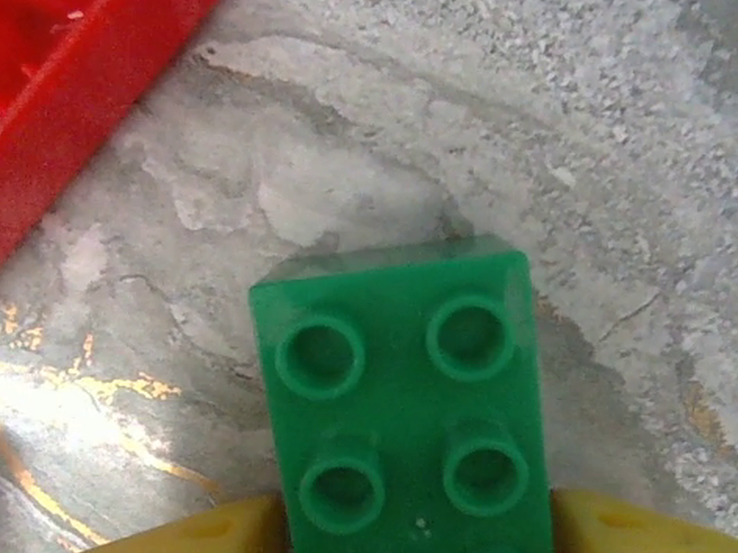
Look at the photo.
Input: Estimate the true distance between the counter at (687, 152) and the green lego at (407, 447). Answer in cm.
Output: 5.5 cm
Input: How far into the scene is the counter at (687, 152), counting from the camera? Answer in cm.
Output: 8.2 cm
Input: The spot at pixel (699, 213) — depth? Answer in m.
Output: 0.083 m
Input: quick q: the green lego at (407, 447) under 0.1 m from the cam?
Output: Yes
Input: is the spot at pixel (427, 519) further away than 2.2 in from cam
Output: Yes
